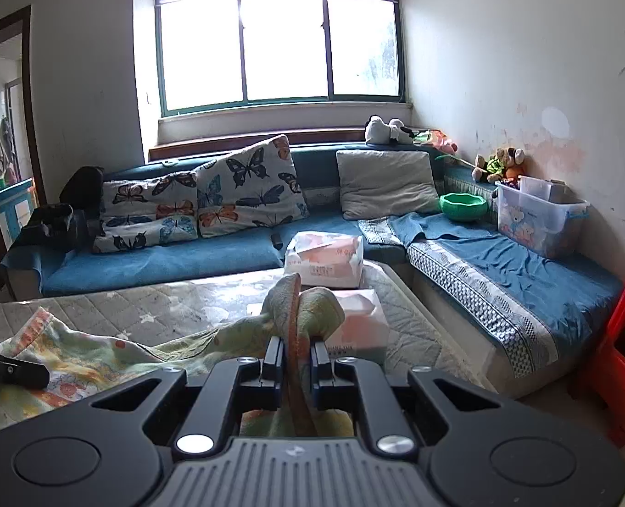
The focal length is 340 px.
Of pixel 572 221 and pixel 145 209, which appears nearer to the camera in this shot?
pixel 572 221

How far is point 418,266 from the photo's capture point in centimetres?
139.8

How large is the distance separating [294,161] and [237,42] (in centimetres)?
132.2

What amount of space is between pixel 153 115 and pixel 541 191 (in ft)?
8.039

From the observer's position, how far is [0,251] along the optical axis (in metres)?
1.912

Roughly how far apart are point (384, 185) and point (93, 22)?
2.118 m

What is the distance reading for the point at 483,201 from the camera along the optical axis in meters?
1.632

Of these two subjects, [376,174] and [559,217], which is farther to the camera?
[376,174]

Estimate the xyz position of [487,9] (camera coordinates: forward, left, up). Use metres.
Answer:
(1.461, -1.076, 1.469)

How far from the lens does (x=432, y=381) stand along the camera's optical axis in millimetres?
80

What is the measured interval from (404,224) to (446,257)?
40.3 cm

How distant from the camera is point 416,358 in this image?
367mm

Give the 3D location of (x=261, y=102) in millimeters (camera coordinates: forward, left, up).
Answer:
(2545, 400, 1216)

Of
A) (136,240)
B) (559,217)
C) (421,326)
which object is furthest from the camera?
(136,240)

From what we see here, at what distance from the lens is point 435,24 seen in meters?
2.012

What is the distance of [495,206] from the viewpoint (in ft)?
5.170

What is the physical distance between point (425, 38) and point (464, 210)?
158.1 centimetres

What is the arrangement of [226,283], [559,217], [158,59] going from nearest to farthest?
[226,283]
[559,217]
[158,59]

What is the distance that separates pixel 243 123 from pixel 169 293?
2.208m

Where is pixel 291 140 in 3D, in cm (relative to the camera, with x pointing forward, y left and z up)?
(221.2, 13.8, 76.1)

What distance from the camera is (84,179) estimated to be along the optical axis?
1598 mm

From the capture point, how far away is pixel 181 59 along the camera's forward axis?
228.7 centimetres

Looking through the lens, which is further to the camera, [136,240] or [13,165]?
[13,165]
